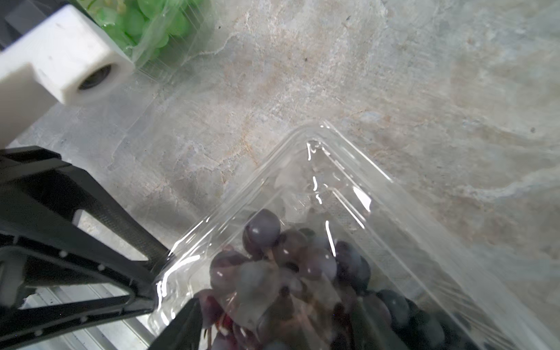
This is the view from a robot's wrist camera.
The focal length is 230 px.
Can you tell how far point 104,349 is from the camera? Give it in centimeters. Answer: 20.4 cm
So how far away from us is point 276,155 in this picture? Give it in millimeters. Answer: 189 mm
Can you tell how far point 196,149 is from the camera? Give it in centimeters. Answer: 20.8 cm
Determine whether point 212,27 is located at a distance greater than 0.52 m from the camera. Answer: no
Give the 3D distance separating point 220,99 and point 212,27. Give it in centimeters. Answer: 7.0 cm
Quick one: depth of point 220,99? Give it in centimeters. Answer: 20.9 cm
